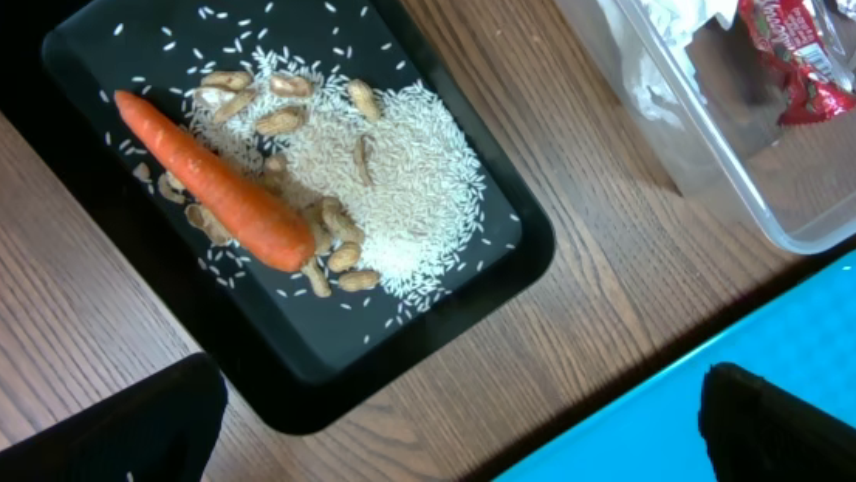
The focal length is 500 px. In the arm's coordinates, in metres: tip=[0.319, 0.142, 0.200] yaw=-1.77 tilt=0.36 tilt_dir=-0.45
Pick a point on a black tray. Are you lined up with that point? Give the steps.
Black tray: pixel (299, 388)
Spot straight below the gripper: (431, 225)
Gap right in the picture ~ -0.080 m
Gap up in the picture ~ -0.100 m
Picture right, in the arm's axes = (cos(yaw), sin(yaw)) = (cos(-1.77), sin(-1.77)) = (-0.198, -0.980)
Picture up, in the arm's axes = (-sin(yaw), cos(yaw)) = (0.980, -0.198)
Move = gap right * picture right + gap up * picture up = -0.080 * (-0.198, -0.980) + (-0.100) * (0.980, -0.198) = (-0.082, 0.098) m
Target = tip + move = (0.319, 0.142) + (-0.082, 0.098) = (0.237, 0.240) m
Distance to move = sqrt((-0.082)**2 + 0.098**2) = 0.128 m
Lined up (within 0.02 m)? 0.128 >= 0.02, so no
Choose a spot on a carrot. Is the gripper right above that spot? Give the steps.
Carrot: pixel (265, 225)
Spot straight below the gripper: (431, 225)
Gap right in the picture ~ -0.088 m
Gap up in the picture ~ 0.005 m
Picture right, in the arm's axes = (cos(yaw), sin(yaw)) = (cos(-1.77), sin(-1.77)) = (-0.198, -0.980)
Picture up, in the arm's axes = (-sin(yaw), cos(yaw)) = (0.980, -0.198)
Move = gap right * picture right + gap up * picture up = -0.088 * (-0.198, -0.980) + 0.005 * (0.980, -0.198) = (0.022, 0.085) m
Target = tip + move = (0.319, 0.142) + (0.022, 0.085) = (0.341, 0.227) m
Distance to move = sqrt(0.022**2 + 0.085**2) = 0.088 m
Lined up (within 0.02 m)? 0.088 >= 0.02, so no
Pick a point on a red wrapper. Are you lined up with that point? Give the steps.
Red wrapper: pixel (774, 6)
Spot straight below the gripper: (431, 225)
Gap right in the picture ~ 0.173 m
Gap up in the picture ~ 0.119 m
Picture right, in the arm's axes = (cos(yaw), sin(yaw)) = (cos(-1.77), sin(-1.77)) = (-0.198, -0.980)
Picture up, in the arm's axes = (-sin(yaw), cos(yaw)) = (0.980, -0.198)
Move = gap right * picture right + gap up * picture up = 0.173 * (-0.198, -0.980) + 0.119 * (0.980, -0.198) = (0.082, -0.193) m
Target = tip + move = (0.319, 0.142) + (0.082, -0.193) = (0.401, -0.051) m
Distance to move = sqrt(0.082**2 + (-0.193)**2) = 0.210 m
Lined up (within 0.02 m)? 0.210 >= 0.02, so no
